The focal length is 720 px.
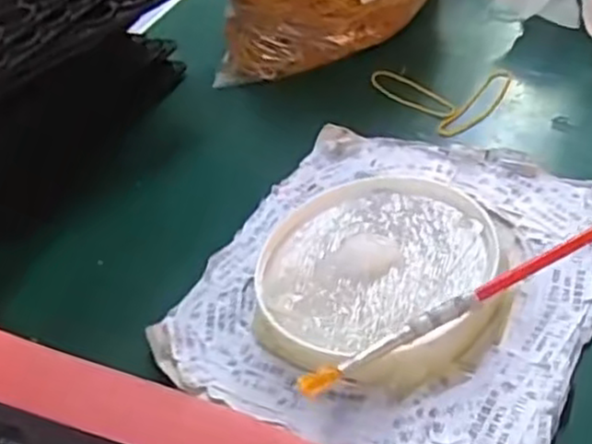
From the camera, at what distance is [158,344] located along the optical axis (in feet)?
1.165

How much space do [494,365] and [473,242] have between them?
6.7cm

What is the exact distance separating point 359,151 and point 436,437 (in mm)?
199

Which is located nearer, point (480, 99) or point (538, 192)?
point (538, 192)

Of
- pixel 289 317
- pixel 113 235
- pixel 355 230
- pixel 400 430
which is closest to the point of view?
pixel 400 430

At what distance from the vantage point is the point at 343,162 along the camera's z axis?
43.5 centimetres

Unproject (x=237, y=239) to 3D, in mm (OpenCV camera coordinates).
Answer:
(-31, 10, 407)

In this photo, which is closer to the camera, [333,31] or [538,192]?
[538,192]

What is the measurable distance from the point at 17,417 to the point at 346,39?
34.6cm

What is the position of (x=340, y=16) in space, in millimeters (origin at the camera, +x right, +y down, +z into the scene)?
(31, -142, 492)

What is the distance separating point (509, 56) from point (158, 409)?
1.106ft

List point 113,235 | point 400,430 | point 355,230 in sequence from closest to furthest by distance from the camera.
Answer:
1. point 400,430
2. point 355,230
3. point 113,235

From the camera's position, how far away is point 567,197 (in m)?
0.368

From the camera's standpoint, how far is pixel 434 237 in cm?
35.8

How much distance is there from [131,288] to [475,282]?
0.236m

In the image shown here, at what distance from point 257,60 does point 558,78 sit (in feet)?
0.707

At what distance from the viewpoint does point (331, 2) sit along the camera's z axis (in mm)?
485

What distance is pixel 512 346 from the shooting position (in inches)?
12.29

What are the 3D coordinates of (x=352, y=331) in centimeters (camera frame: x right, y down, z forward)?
(2.6, 4.9, 32.6)

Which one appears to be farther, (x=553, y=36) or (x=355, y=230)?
(x=553, y=36)

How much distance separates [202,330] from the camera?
36.4 centimetres

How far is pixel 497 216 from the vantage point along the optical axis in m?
0.373

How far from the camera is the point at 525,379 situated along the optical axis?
299 mm
